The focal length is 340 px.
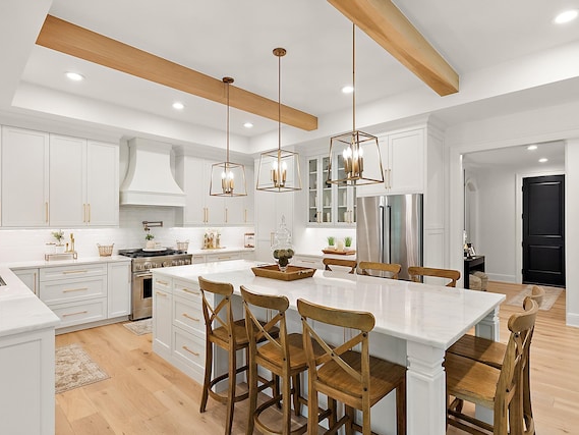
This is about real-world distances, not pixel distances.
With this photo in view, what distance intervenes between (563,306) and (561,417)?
376cm

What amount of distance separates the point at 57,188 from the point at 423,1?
4.57m

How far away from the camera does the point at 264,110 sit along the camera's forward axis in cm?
432

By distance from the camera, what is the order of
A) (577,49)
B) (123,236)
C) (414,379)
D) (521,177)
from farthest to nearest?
(521,177) → (123,236) → (577,49) → (414,379)

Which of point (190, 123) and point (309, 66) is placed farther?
point (190, 123)

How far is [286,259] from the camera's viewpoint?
2.95 meters

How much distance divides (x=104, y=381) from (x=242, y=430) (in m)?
1.47

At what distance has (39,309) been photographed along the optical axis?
1907 millimetres

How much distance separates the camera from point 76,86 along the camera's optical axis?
3.89 m

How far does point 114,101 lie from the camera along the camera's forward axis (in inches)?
173

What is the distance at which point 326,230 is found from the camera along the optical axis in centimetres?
605

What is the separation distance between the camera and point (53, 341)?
1770 mm

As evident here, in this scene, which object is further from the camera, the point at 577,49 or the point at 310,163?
the point at 310,163

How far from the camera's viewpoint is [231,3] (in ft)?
8.11

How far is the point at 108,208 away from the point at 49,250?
0.92m

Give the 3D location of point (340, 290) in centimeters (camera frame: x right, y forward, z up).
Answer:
(37, 246, -53)

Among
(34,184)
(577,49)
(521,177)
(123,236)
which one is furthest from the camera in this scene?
(521,177)

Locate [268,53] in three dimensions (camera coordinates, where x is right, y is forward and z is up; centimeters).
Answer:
(-20, 320, 152)

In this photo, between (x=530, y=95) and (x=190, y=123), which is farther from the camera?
(x=190, y=123)

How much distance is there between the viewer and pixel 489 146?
430 cm

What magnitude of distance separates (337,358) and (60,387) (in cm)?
258

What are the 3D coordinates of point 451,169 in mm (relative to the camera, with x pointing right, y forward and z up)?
(2216, 4665, 654)

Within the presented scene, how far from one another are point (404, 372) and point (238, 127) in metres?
4.65
